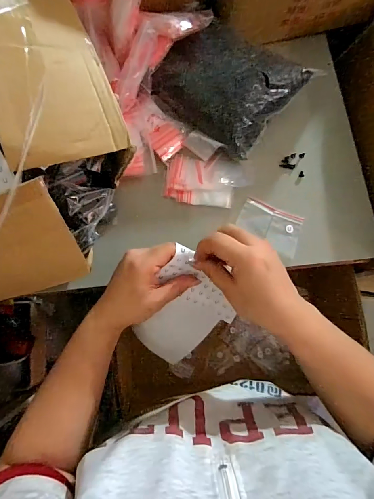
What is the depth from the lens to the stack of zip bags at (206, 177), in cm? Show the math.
Edge pixels: (166, 170), (248, 183)
Actual size across the line of sight ≈ 11.3 cm
Size in the image = √((248 − 166)² + (183 − 170)²) = 83 px
Focal length ≈ 300 px
Depth = focal length × actual size / size in the image = 300 × 11.3 / 83 = 40.8 cm
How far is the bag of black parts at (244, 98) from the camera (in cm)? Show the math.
Edge pixels: (172, 46), (275, 115)
Actual size across the line of sight ≈ 16.4 cm
Size in the image = √((275 − 172)² + (115 − 46)²) = 124 px
Depth = focal length × actual size / size in the image = 300 × 16.4 / 124 = 39.7 cm
